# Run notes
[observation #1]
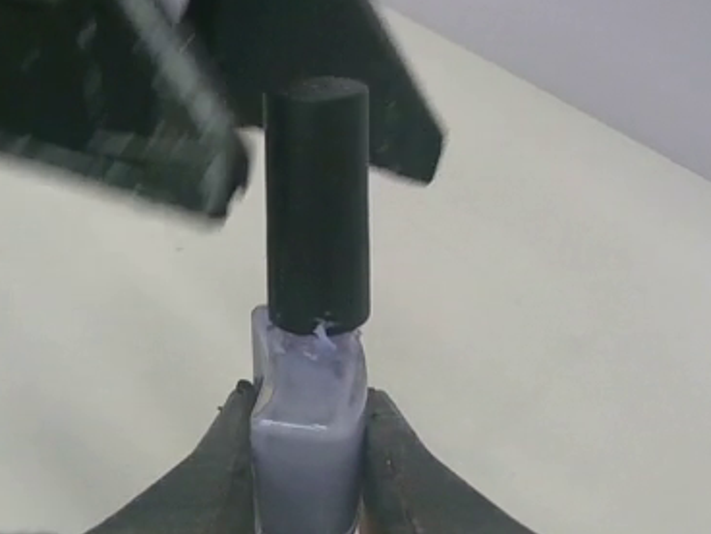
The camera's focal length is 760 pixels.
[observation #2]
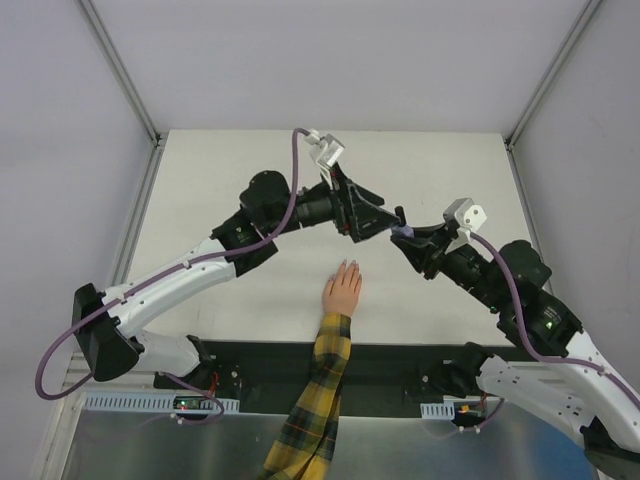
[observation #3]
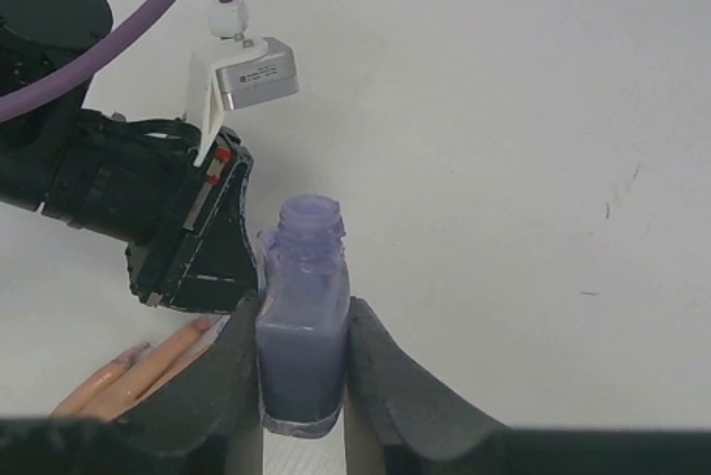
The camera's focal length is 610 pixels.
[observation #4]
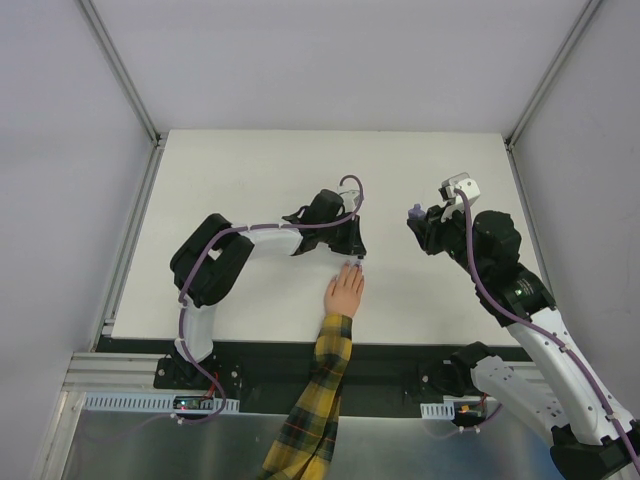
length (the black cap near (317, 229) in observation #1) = 0.036 m
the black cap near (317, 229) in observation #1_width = 0.015 m
